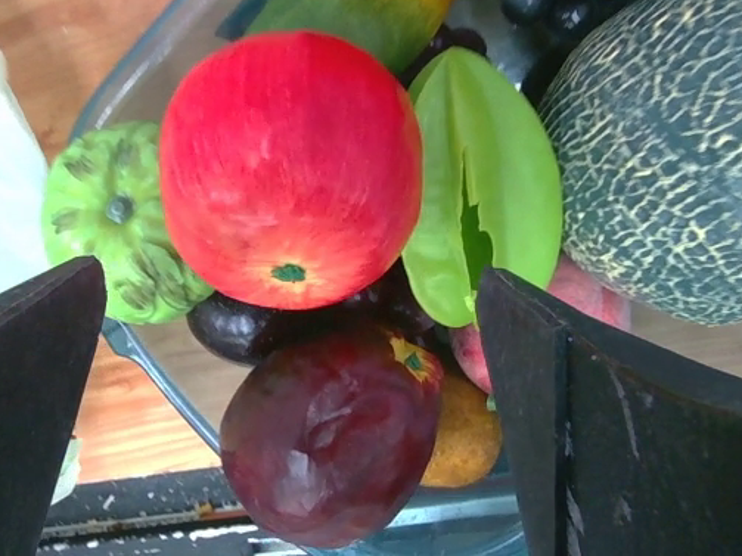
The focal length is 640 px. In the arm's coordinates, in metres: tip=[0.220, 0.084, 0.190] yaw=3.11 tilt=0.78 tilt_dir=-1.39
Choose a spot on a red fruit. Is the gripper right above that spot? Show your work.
Red fruit: pixel (289, 139)
Spot straight below the gripper: (299, 263)
Error right in the image ≈ 0.000 m
Error up in the image ≈ 0.031 m
Image right, in the arm's axes = (cos(yaw), sin(yaw)) = (cos(3.11), sin(3.11)) = (-1.000, 0.032)
Image up, in the arm's axes = (-sin(yaw), cos(yaw)) = (-0.032, -1.000)
Move = error right × image right + error up × image up = 0.000 × (-1.000, 0.032) + 0.031 × (-0.032, -1.000) = (-0.001, -0.031) m
Goal = tip + move = (0.220, 0.084) + (-0.001, -0.031) = (0.219, 0.053) m
Length of the move = √((-0.001)² + (-0.031)²) = 0.031 m
Lined up (within 0.02 m)? 0.031 ≥ 0.02, so no
